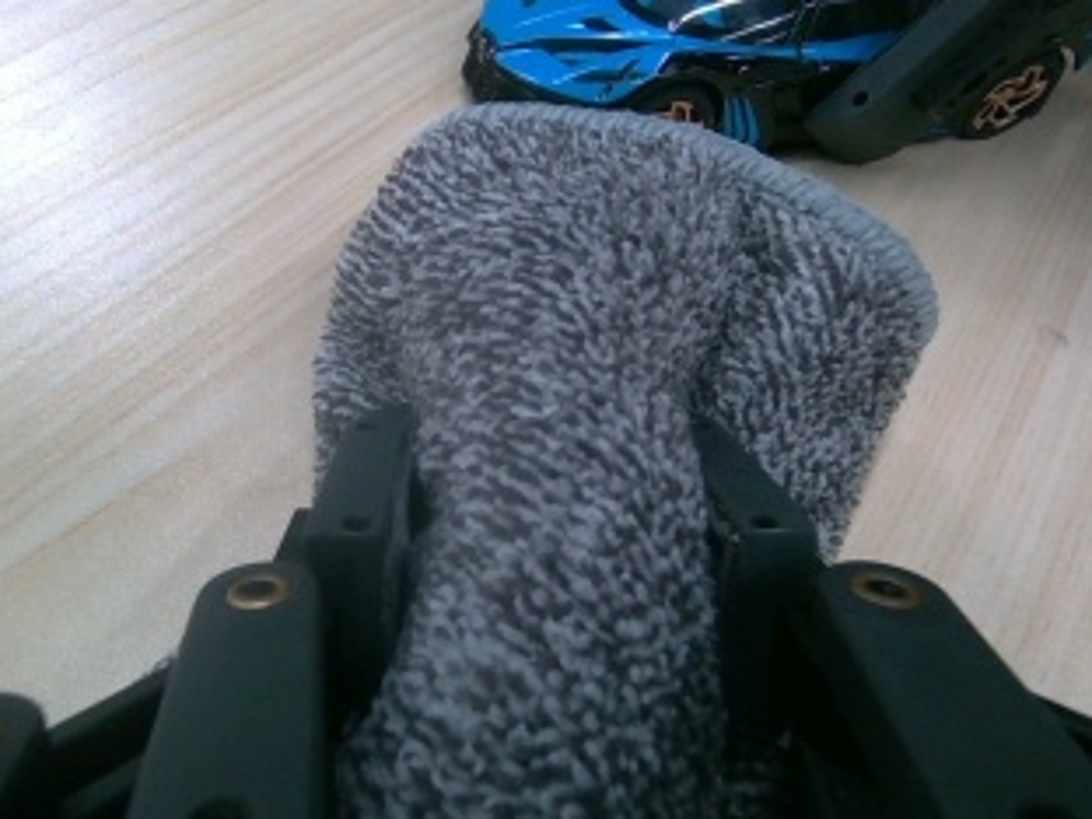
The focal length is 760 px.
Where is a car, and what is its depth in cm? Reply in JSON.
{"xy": [859, 78], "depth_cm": 15.7}
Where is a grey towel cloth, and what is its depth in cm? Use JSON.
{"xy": [607, 278], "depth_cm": 8.7}
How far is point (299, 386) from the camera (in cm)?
13.2
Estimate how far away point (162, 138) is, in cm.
16.4
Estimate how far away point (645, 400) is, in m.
0.081
